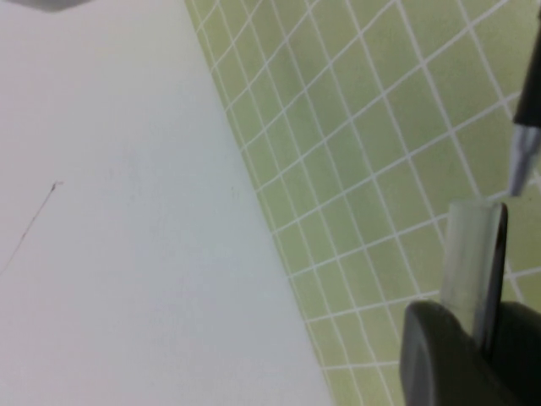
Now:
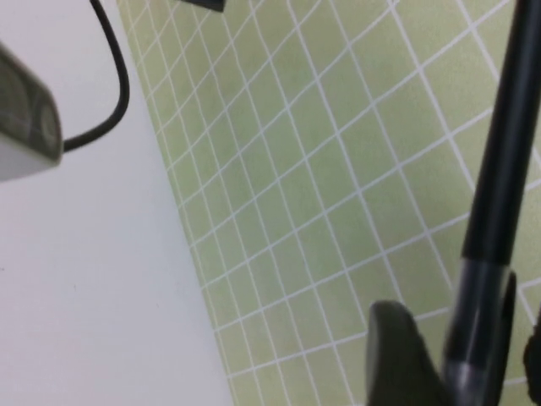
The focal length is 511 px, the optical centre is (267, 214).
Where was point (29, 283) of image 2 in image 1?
[87, 191]
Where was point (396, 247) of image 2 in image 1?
[465, 122]
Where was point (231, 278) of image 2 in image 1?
[285, 177]
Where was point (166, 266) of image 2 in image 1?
[218, 169]
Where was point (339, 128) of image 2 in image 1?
out of view
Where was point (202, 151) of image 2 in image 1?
[245, 43]
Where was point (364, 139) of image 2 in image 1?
[428, 1]
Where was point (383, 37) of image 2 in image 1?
out of view
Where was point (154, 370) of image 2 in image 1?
[216, 270]
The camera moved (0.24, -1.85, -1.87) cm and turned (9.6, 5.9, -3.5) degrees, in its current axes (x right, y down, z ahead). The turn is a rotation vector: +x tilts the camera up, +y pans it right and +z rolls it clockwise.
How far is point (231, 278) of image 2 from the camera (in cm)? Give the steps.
Match in image 1: (285, 177)
Lens distortion: small
Without the rotation = (285, 177) rotated by (-9.6, -5.9, 3.5) degrees = (232, 262)
Shift in y = 262 − 278 = -16 px
Pixels from centre = 262 − 214 = 48 px
Depth = (focal length × move down − pixels from centre × move ahead) ÷ shift = (511 × (-1.85) − 48 × (-1.87)) ÷ (-16) = (-945.35 − (-89.76)) ÷ (-16) = -855.59 ÷ (-16) = 53.5 cm
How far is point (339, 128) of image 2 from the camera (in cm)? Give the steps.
Match in image 1: out of view, so can't triangulate
Depth by eye ≈ 39.5 cm
